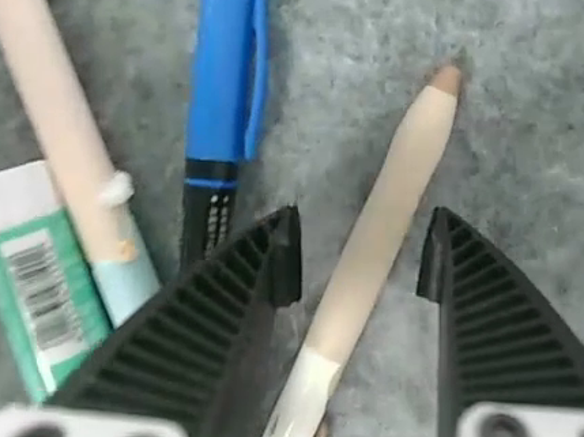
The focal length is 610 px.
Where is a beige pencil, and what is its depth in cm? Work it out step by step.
Position in the image: (383, 198)
Opposite edges: (341, 254), (388, 274)
Apparent size = sqrt((388 - 341)^2 + (274 - 254)^2) = 51 px
True size ≈ 1.2 cm
Depth = focal length * true size / apparent size = 610 * 1.2 / 51 = 14.4 cm
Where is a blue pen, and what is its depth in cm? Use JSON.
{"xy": [228, 94], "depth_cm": 13.6}
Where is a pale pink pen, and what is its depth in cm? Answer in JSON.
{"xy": [44, 74], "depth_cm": 14.0}
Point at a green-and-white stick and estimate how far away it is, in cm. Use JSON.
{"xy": [23, 267], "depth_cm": 13.4}
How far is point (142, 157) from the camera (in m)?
0.15
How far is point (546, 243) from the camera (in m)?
0.14
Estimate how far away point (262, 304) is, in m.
0.11
